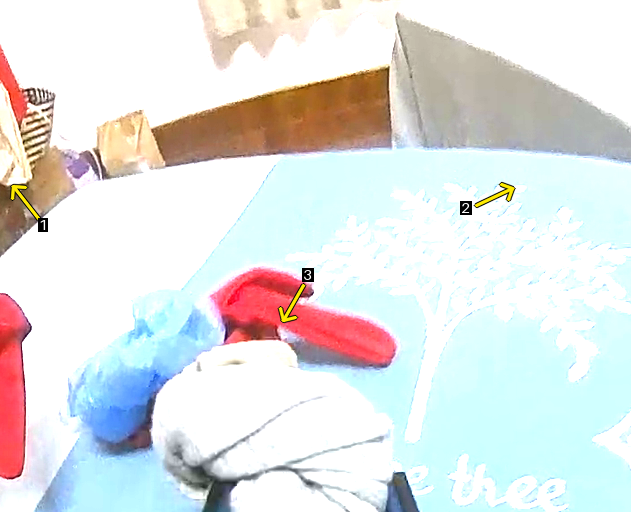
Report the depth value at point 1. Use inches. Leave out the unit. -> 54.5
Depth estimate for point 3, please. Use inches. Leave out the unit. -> 10.3
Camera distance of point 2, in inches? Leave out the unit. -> 14.8
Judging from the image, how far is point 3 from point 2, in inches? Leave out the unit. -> 8.3
